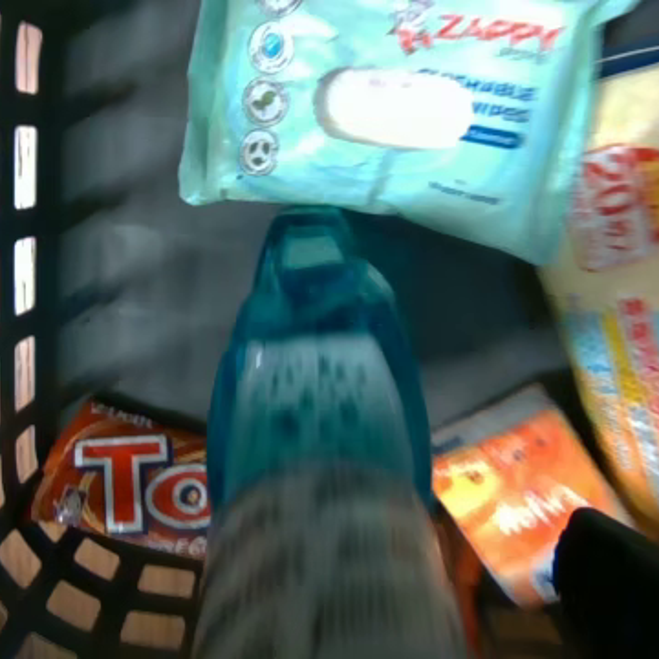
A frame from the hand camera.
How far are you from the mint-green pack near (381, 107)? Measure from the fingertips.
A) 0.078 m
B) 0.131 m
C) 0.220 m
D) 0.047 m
B)
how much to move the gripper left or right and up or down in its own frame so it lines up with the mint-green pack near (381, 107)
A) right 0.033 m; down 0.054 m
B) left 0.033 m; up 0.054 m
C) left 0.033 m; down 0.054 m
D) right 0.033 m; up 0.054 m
D)
